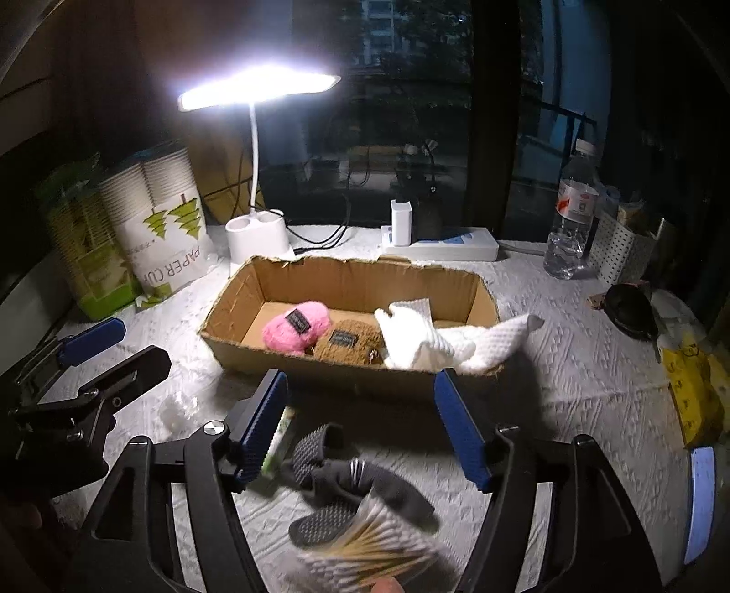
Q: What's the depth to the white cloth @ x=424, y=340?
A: 19.4 cm.
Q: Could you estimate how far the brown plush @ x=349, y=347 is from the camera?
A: 25.4 cm.
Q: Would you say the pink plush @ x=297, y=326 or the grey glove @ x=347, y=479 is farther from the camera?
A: The pink plush.
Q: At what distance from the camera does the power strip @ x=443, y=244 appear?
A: 40.9 cm.
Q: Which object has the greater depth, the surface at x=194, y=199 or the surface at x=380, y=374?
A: The surface at x=194, y=199.
